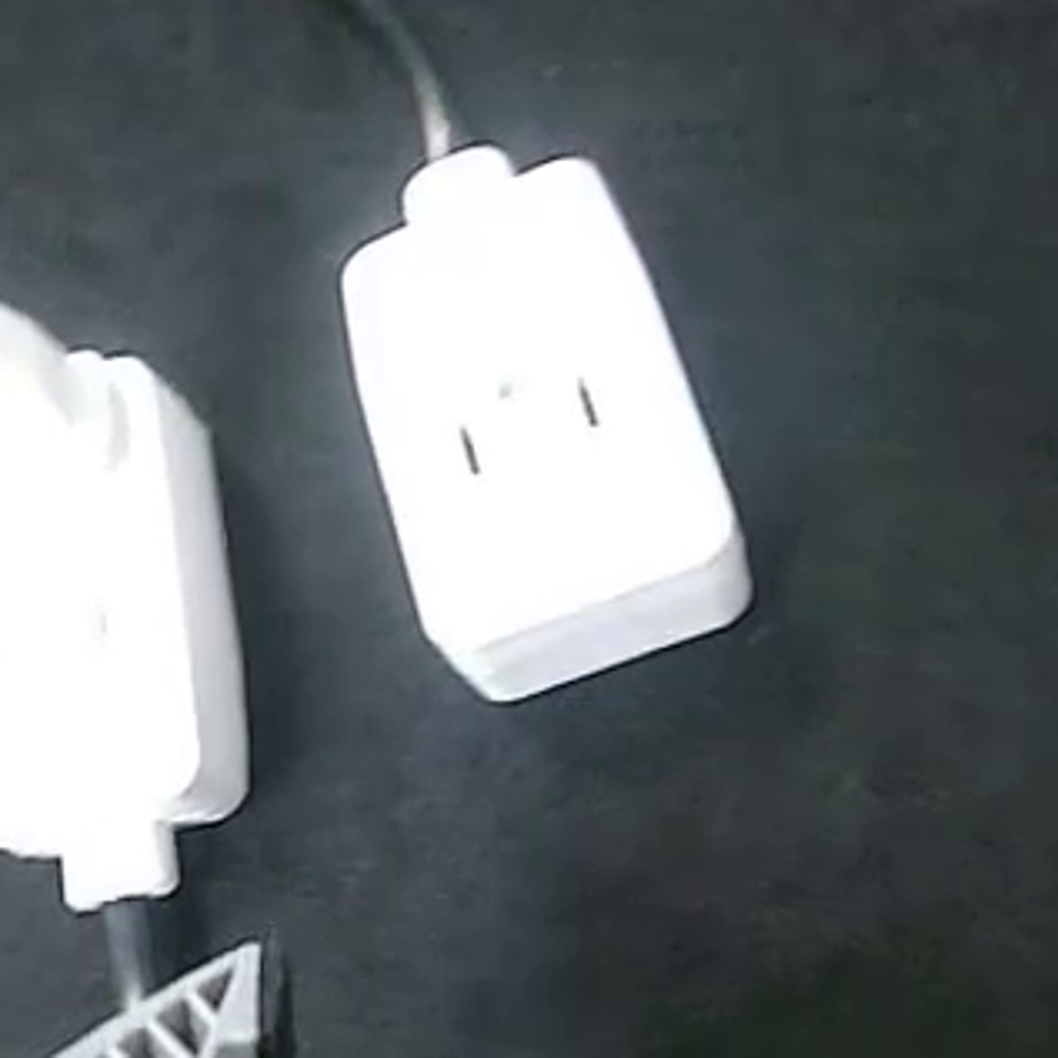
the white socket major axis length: 2 in
